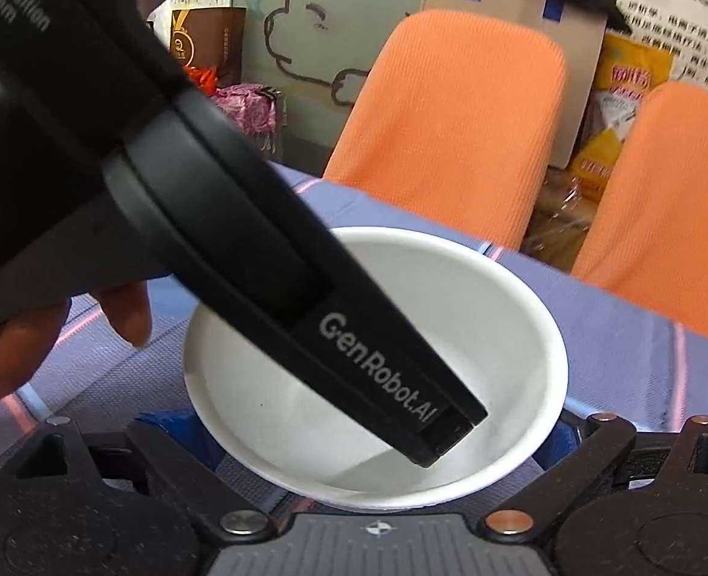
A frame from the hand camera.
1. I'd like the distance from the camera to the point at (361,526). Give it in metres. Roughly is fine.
The camera is 0.06 m from the point at (361,526).
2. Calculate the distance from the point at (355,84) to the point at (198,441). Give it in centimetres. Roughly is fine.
I get 151 cm.
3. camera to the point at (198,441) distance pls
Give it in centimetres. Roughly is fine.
10 cm, roughly.
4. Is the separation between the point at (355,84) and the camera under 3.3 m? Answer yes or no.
yes
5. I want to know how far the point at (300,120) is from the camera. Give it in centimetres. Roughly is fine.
That's 162 cm.
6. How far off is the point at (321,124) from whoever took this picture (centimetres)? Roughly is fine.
Roughly 158 cm.
